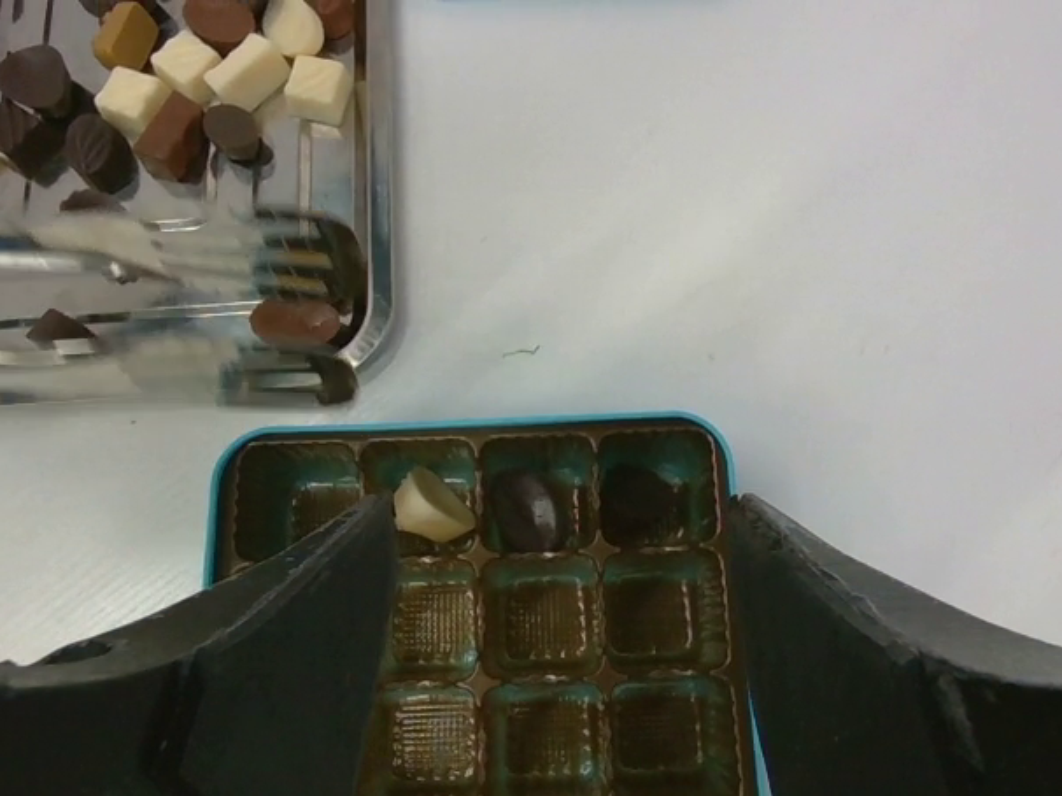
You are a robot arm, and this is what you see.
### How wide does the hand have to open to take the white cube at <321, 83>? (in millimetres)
29

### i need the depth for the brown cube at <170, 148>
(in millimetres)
338

